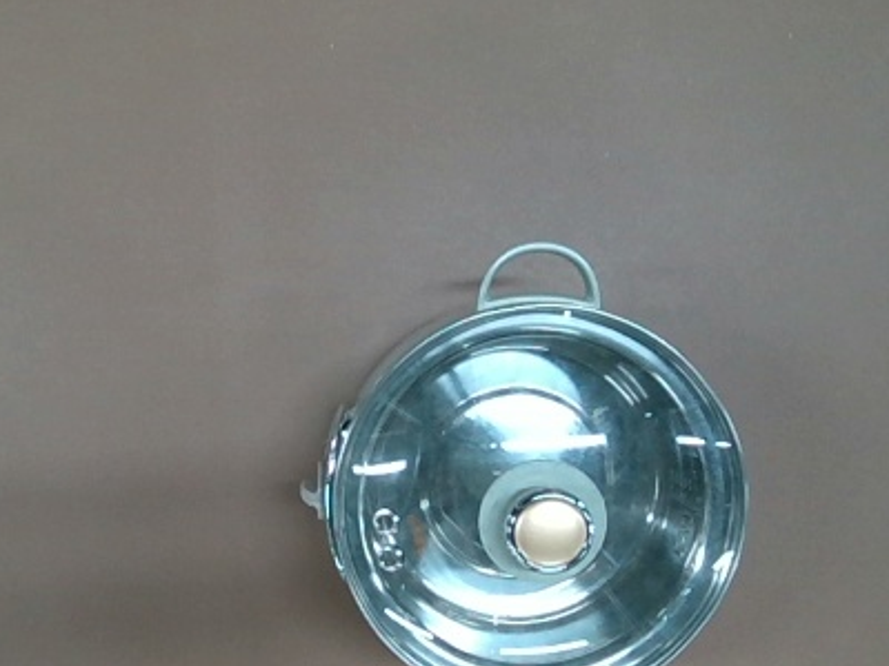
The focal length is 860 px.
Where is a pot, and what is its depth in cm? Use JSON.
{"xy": [525, 496], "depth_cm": 46.6}
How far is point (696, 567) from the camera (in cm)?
52.8
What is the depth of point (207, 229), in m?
0.63
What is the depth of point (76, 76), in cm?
61.7
